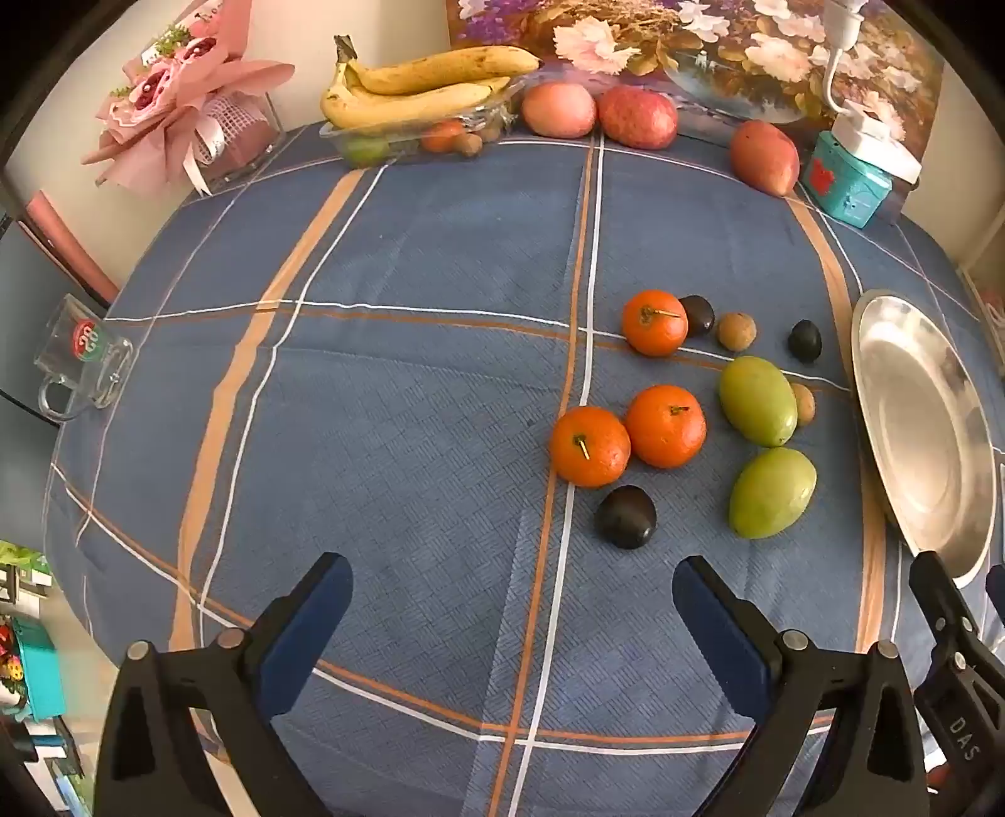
[request] In the real world, how wide is the dark round fruit seen at 626,515? Report lengths in mm.
[reply] 27 mm or so.
[request] How far is the green fruit seen at 772,492 from me, looking through this camera? Report lengths in mm.
[reply] 143 mm from the camera.
[request] At what distance from the camera does the dark round fruit seen at 626,515 appear? Report lengths in mm.
[reply] 160 mm.
